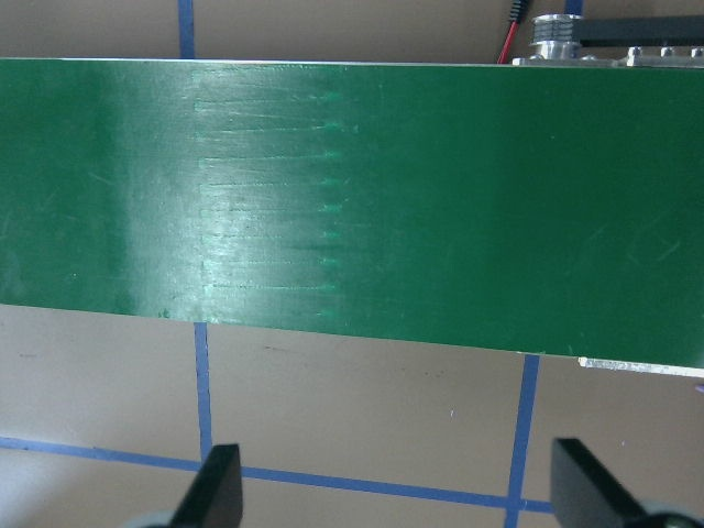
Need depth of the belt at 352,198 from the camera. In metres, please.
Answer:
Approx. 0.274 m
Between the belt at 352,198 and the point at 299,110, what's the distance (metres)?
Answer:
Approx. 0.054 m
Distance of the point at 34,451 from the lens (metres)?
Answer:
Approx. 0.436 m
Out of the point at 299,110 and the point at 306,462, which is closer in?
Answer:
The point at 299,110
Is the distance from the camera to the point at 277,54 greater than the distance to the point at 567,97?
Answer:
Yes
